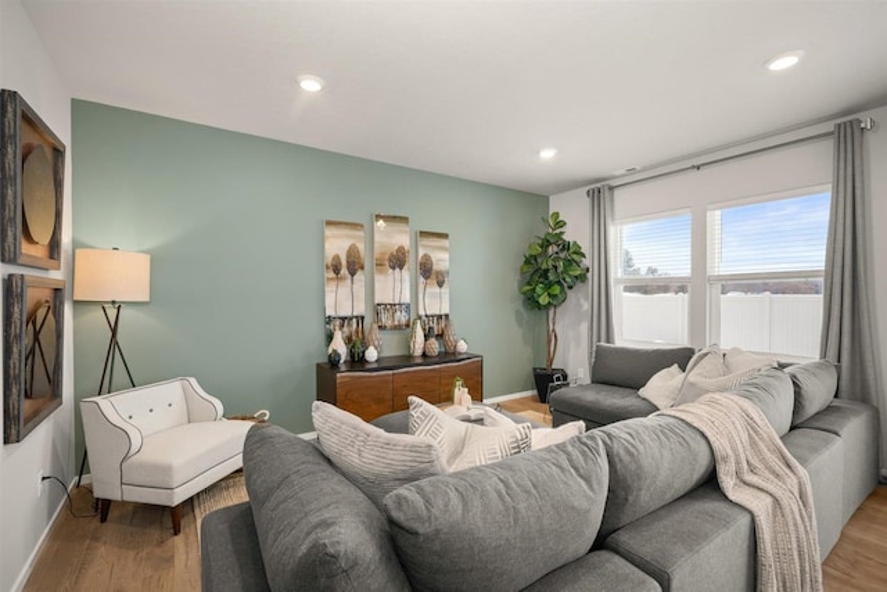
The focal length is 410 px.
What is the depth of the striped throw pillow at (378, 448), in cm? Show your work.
Edge pixels: (311, 419), (446, 468)
True size: about 38.6 cm
Apparent size = sqrt((446 - 311)^2 + (468 - 419)^2) = 144 px
Depth = focal length * true size / apparent size = 410 * 38.6 / 144 = 109.9 cm
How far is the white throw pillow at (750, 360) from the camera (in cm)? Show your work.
Edge pixels: (724, 364), (774, 357)
True size: about 34.3 cm
Apparent size = sqrt((774 - 724)^2 + (364 - 357)^2) = 50 px
Depth = focal length * true size / apparent size = 410 * 34.3 / 50 = 281.3 cm
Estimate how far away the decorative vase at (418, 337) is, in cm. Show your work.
Edge pixels: (419, 319), (415, 356)
True size: about 38.1 cm
Apparent size = sqrt((419 - 415)^2 + (356 - 319)^2) = 37 px
Depth = focal length * true size / apparent size = 410 * 38.1 / 37 = 422.2 cm
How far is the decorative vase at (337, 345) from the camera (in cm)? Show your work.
Edge pixels: (338, 328), (329, 354)
True size: about 24.3 cm
Apparent size = sqrt((338 - 329)^2 + (354 - 328)^2) = 28 px
Depth = focal length * true size / apparent size = 410 * 24.3 / 28 = 355.8 cm
